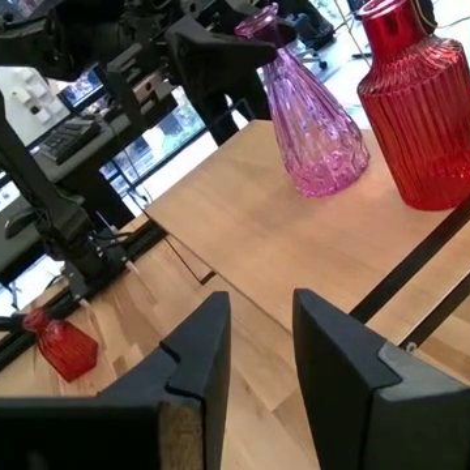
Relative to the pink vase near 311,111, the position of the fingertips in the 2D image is lower.
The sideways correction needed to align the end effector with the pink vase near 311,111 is 6 cm right.
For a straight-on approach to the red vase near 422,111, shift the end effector 10 cm right and 4 cm up.
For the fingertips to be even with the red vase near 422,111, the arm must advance 15 cm.
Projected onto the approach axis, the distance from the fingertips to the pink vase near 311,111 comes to 25 cm.
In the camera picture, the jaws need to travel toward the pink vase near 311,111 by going up.
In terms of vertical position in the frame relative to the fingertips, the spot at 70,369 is further down.
